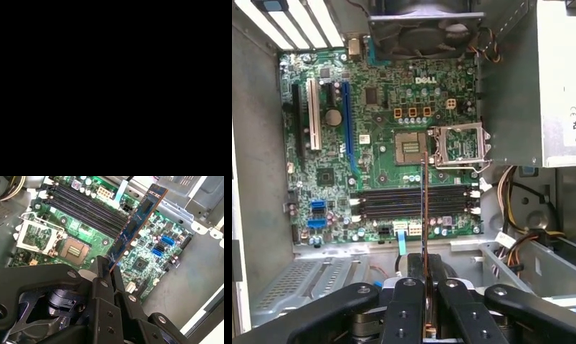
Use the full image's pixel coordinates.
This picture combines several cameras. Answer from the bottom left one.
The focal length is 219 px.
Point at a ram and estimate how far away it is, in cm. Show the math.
Location: (140, 219)
Opposite edges: (109, 260), (160, 187)
Size in pixels = sqrt((160 - 109)^2 + (260 - 187)^2) = 89 px
True size: about 5.9 cm
Depth = focal length * true size / size in pixels = 219 * 5.9 / 89 = 14.5 cm
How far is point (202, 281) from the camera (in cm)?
29.2
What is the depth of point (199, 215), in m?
0.35
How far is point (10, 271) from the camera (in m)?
0.09
